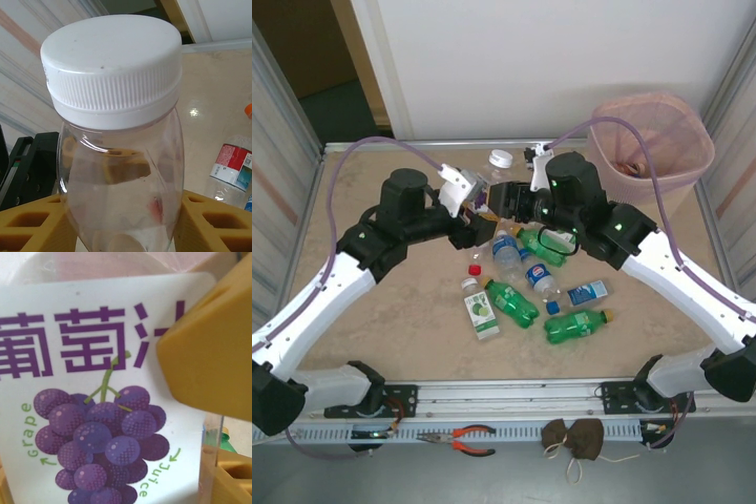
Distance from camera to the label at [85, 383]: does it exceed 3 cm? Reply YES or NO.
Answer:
YES
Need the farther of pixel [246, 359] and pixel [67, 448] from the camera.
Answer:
Pixel [67, 448]
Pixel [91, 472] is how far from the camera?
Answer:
Approximately 5.9 cm
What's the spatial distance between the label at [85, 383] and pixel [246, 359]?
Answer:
Approximately 3.5 cm
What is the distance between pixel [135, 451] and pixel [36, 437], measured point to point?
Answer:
Approximately 2.8 cm
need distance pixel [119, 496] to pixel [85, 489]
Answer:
Approximately 1.1 cm
